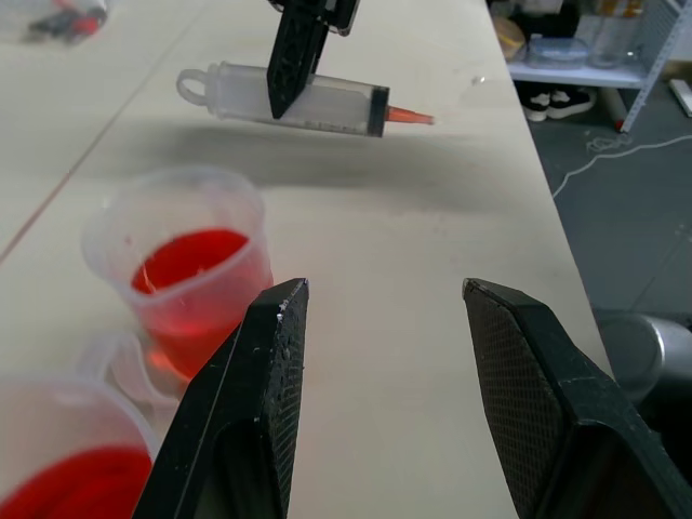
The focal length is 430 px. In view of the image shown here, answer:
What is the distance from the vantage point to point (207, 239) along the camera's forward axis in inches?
8.98

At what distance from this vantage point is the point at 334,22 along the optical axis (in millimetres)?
292

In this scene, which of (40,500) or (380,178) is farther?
(380,178)

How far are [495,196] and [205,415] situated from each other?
1.042ft

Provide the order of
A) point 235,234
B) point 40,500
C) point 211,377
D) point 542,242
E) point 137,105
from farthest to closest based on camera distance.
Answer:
point 137,105, point 542,242, point 235,234, point 40,500, point 211,377

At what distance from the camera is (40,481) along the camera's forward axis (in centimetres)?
15.4

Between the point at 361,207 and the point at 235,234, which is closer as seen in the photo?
the point at 235,234

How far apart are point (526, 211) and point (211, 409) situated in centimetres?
31.4

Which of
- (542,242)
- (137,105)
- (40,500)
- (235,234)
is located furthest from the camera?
(137,105)

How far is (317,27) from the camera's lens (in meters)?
0.290

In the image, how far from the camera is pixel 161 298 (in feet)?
0.588

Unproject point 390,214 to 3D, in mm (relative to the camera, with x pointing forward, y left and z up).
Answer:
(318, -34, 35)

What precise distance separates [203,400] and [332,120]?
29.0 cm

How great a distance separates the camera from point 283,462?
0.068 m

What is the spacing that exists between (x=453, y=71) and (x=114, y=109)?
14.31 inches

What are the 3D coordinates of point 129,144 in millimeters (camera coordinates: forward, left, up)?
(374, 191, 104)

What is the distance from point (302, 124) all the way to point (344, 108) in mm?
35

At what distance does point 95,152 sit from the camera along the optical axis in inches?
14.43

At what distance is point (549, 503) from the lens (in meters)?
0.064

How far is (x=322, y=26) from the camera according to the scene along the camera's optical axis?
0.976 ft

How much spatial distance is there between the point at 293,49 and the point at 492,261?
20.2 cm

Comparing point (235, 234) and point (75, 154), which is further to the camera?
point (75, 154)

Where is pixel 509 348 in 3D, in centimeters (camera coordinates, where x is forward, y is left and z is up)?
(7.5, -2.9, -1.5)
